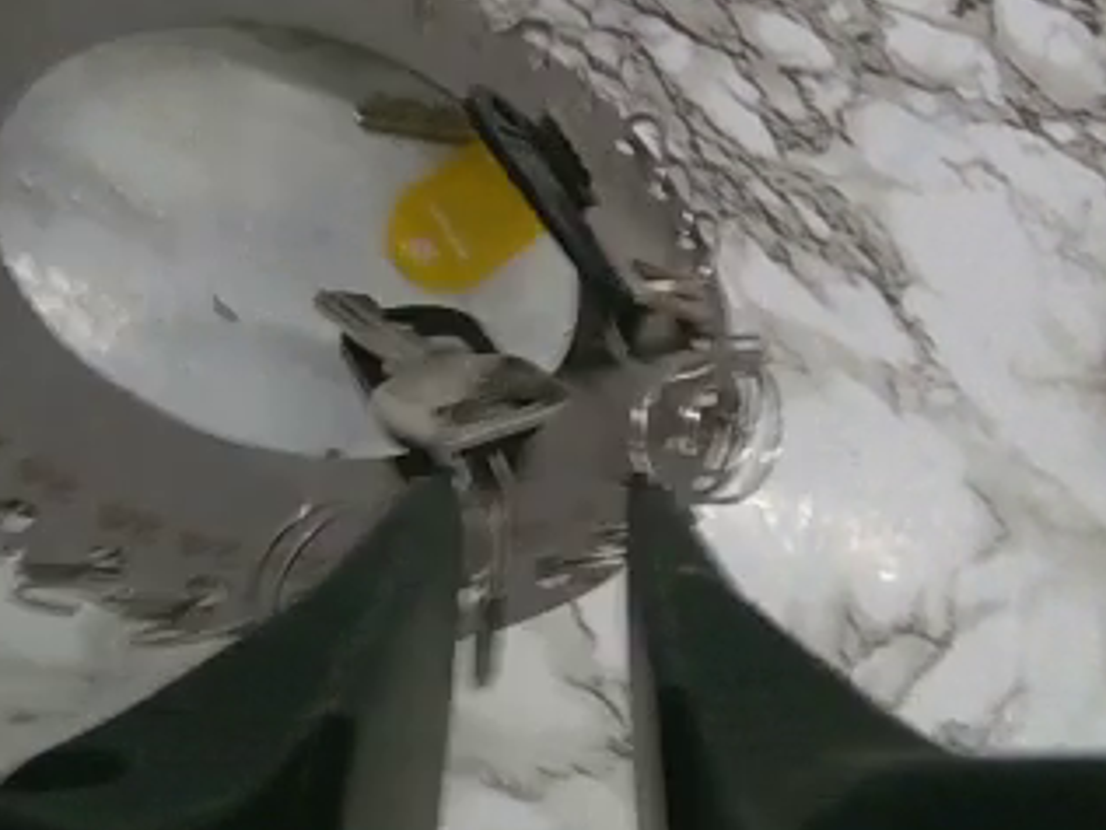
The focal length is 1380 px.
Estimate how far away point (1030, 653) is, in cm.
31.8
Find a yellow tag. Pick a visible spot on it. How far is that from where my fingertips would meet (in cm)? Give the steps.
Where the fingertips would meet: at (542, 512), depth ≈ 14.9 cm
Yellow tag: at (463, 218), depth ≈ 26.1 cm
Ahead = object depth − fingertip depth = 26.1 − 14.9 = 11.2 cm
Right of the fingertips ≈ -2.0 cm
Down from the fingertips ≈ -4.2 cm
Straight-line distance = √(ahead² + right² + down²) = √(11.2² + (-2.0)² + (-4.2)²) = 12.1 cm
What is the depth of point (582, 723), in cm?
26.9
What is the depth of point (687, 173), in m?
0.286
